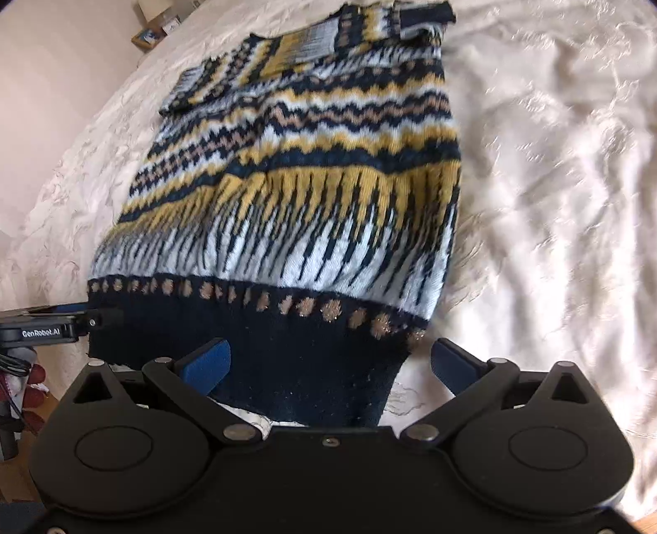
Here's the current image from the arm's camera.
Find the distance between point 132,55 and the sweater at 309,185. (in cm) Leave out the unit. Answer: 201.6
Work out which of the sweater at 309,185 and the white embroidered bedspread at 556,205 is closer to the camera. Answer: white embroidered bedspread
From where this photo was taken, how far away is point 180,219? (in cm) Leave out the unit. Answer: 24.7
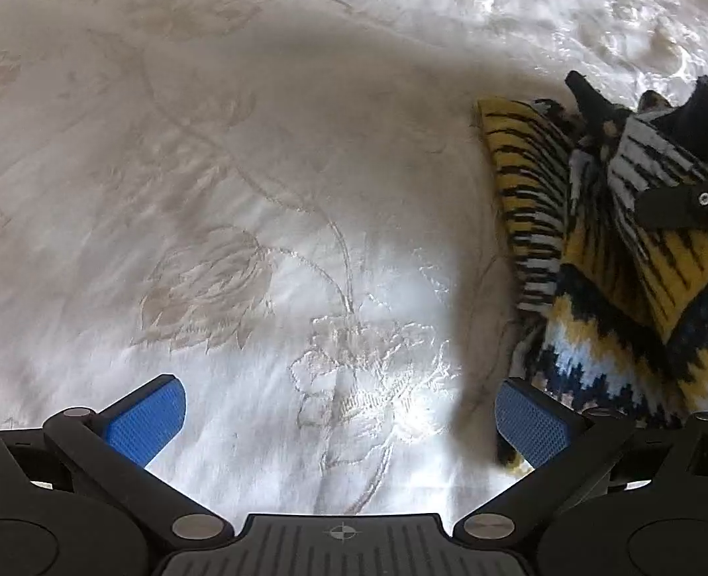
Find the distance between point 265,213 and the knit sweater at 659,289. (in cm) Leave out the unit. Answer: 18.1
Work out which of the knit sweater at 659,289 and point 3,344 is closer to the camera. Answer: point 3,344
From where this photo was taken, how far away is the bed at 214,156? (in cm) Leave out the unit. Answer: 21.5
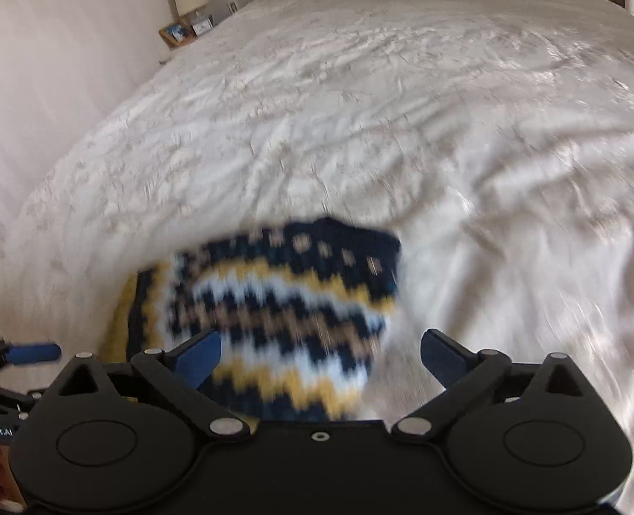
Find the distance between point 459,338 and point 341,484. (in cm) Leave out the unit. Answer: 16.3
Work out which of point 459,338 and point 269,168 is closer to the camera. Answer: point 459,338
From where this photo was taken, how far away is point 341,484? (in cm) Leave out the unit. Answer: 4.2
